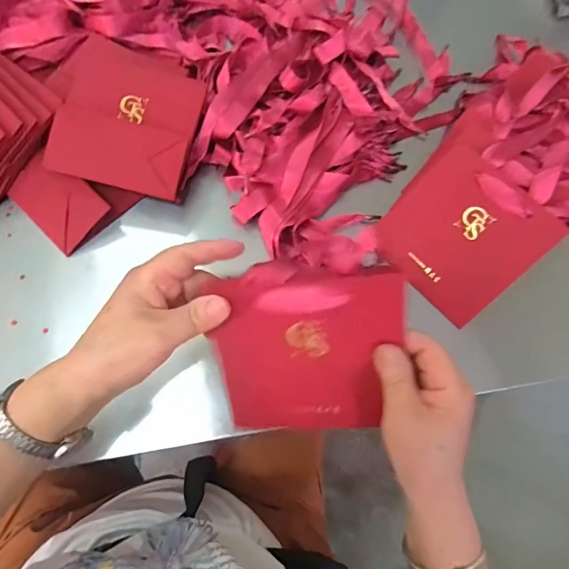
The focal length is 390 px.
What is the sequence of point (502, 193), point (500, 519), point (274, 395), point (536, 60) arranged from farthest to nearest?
point (500, 519)
point (536, 60)
point (502, 193)
point (274, 395)

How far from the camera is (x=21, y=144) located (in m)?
0.419

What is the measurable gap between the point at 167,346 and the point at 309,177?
0.259 metres

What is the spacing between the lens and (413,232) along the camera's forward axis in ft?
1.373

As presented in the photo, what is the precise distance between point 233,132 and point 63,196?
19.5 cm

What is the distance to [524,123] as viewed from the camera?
1.358 ft

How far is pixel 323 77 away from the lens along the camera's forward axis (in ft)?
1.483

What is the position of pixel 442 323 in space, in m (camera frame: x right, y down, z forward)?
(0.341, 0.083, 0.838)

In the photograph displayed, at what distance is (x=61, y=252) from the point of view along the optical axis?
0.417 m

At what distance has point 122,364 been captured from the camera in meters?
0.243

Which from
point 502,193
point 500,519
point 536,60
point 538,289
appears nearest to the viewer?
point 502,193

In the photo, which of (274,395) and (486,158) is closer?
(274,395)

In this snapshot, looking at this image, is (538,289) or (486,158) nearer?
(486,158)

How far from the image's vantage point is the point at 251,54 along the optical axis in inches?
18.56

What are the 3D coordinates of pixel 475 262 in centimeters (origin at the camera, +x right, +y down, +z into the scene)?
(19.8, -2.3, 40.6)

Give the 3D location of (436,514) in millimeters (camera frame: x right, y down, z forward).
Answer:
(102, 154, 262)

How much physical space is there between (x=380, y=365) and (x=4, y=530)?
0.475m

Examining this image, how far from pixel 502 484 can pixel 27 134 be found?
1168mm

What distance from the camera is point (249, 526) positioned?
15.89 inches

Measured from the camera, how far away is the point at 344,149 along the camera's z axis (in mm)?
447

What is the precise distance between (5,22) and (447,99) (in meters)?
0.574

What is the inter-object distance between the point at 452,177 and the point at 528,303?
436mm
